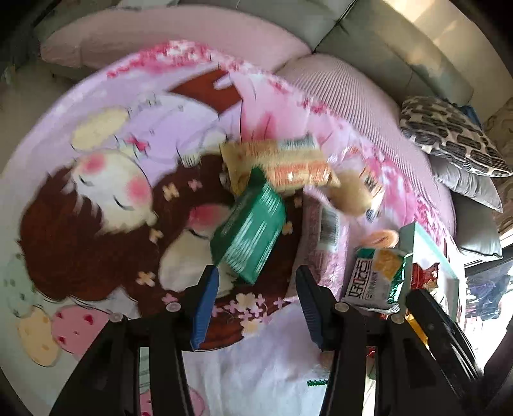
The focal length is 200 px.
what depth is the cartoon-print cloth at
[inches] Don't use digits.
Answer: Five inches
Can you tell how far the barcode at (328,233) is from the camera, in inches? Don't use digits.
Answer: Six inches
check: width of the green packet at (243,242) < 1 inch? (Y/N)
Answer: N
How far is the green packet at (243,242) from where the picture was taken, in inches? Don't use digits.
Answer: Five inches
